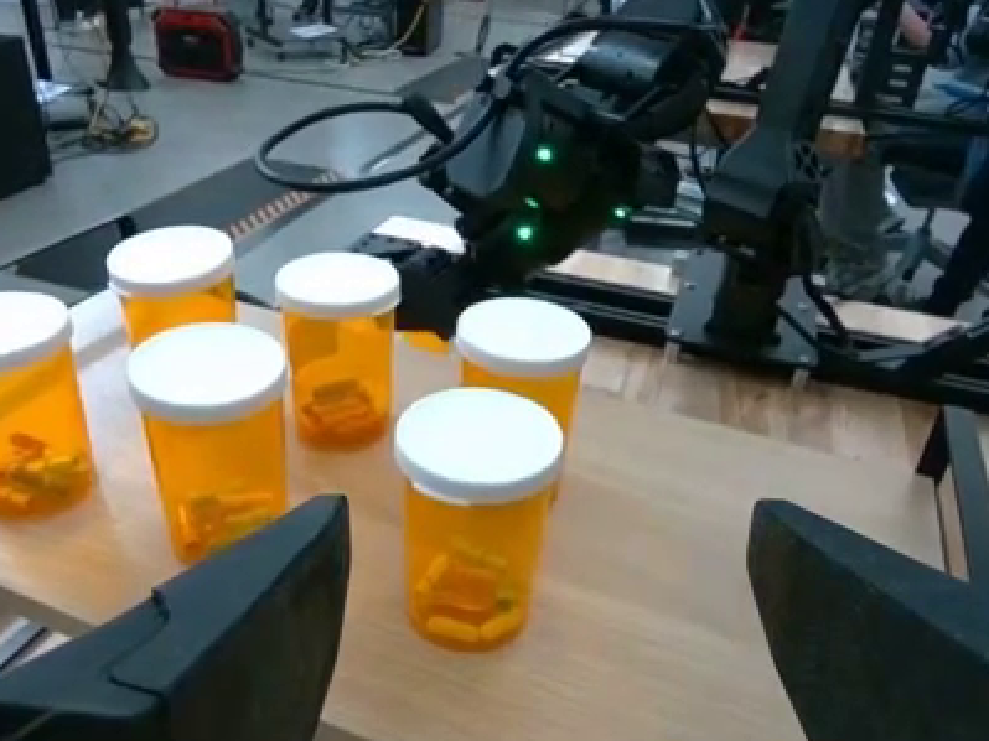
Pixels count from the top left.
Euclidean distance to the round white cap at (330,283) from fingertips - 0.201 meters
